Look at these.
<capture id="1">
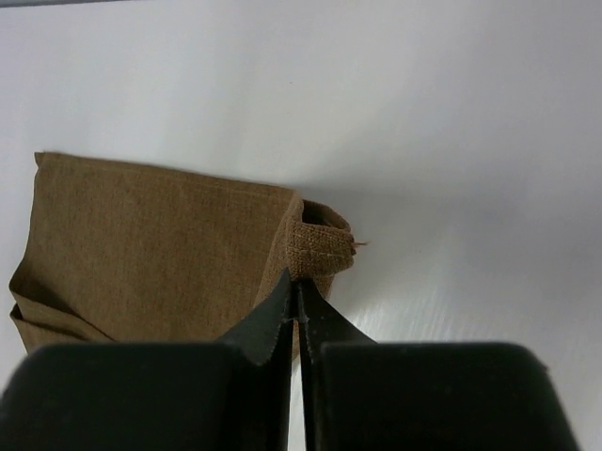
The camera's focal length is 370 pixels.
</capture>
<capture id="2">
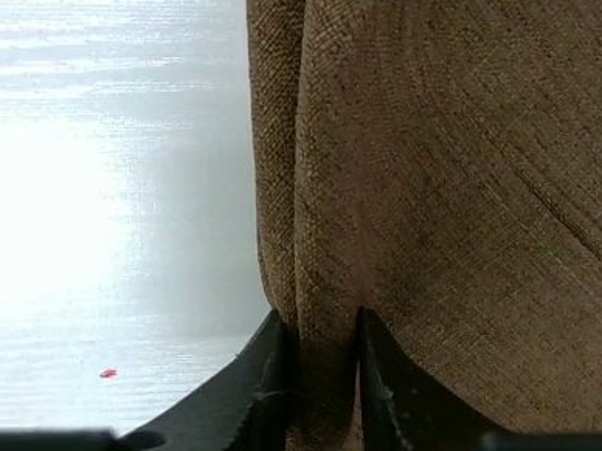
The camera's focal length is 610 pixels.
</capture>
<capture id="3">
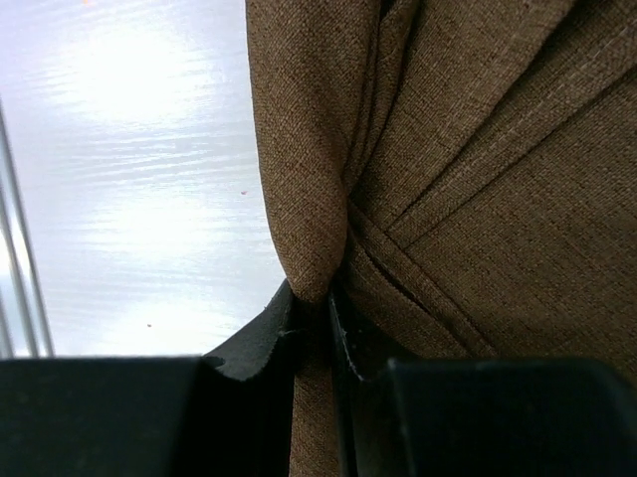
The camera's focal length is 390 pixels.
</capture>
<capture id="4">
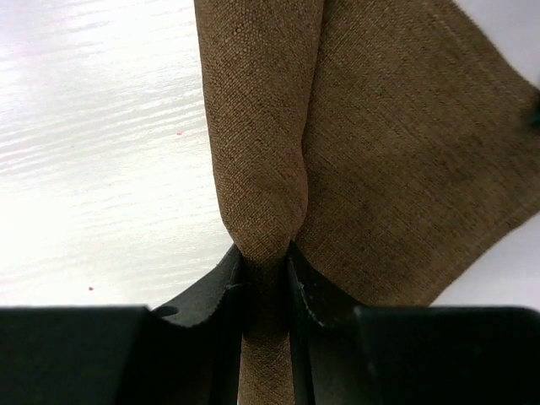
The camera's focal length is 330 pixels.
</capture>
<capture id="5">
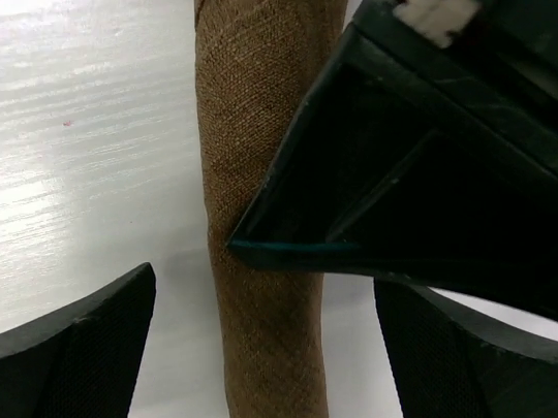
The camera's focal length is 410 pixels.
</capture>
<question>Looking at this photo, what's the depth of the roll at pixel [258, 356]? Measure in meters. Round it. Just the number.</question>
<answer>0.15</answer>
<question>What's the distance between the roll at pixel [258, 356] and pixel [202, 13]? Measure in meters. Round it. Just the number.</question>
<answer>0.12</answer>
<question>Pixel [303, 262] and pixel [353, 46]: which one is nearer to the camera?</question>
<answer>pixel [353, 46]</answer>
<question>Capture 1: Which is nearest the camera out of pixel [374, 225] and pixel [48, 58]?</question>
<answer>pixel [374, 225]</answer>
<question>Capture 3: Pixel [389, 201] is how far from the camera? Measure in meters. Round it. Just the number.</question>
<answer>0.13</answer>
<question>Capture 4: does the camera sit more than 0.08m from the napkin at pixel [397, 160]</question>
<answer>yes</answer>
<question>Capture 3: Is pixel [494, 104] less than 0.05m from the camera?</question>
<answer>no</answer>
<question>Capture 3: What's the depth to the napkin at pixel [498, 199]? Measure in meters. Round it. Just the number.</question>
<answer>0.12</answer>
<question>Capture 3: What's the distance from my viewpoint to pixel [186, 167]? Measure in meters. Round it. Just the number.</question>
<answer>0.17</answer>
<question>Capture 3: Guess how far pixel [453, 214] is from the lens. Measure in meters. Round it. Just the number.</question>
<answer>0.13</answer>
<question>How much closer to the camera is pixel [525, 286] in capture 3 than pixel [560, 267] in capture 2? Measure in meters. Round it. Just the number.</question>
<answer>0.03</answer>
